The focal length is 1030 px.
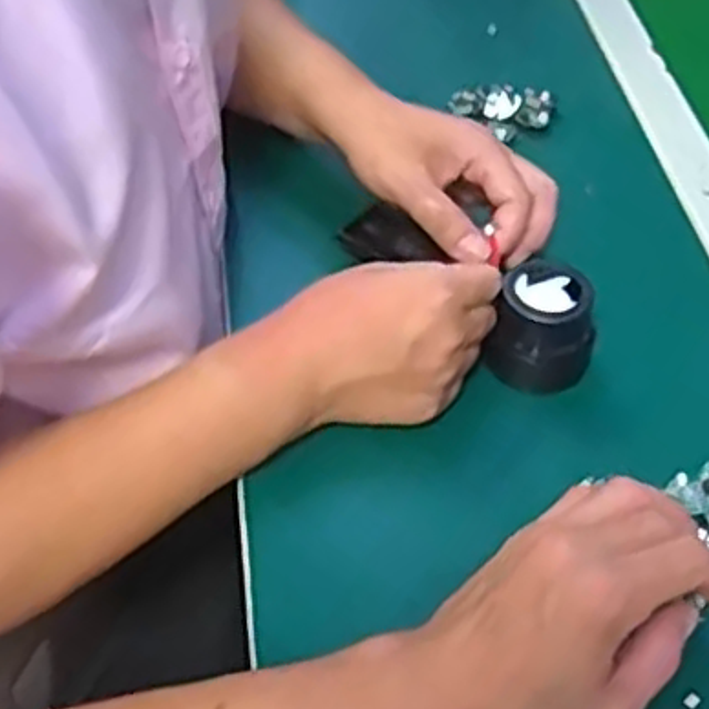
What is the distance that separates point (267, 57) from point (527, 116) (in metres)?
0.19

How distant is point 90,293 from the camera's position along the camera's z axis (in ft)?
1.46

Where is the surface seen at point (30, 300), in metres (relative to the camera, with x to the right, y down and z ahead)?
(-0.130, -0.021, 0.425)

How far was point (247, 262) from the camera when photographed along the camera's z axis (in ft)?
2.07

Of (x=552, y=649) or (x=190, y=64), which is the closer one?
(x=552, y=649)

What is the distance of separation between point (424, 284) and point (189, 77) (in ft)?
0.50

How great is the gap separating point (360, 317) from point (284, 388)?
5.2cm

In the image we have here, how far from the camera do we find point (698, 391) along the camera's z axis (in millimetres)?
554

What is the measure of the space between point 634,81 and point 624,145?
0.08 metres

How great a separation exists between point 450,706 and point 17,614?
0.19m

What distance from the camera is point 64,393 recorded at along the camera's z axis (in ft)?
1.61

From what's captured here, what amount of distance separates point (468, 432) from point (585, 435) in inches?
2.42

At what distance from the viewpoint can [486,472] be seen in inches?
20.96

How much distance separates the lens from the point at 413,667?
0.39 meters

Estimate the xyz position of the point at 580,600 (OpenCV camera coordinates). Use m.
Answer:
(0.083, 0.090, 0.371)

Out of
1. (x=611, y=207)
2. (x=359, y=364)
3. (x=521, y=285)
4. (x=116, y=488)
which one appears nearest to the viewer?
(x=116, y=488)

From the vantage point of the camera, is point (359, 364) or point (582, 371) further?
point (582, 371)

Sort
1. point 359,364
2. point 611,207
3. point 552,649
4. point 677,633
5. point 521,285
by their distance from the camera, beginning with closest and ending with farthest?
point 552,649
point 677,633
point 359,364
point 521,285
point 611,207

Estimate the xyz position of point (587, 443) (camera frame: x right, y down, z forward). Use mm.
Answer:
(122, 46, 533)

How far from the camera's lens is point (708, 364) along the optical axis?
0.57m

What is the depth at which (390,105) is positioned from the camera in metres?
0.60

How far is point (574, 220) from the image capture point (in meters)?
0.65
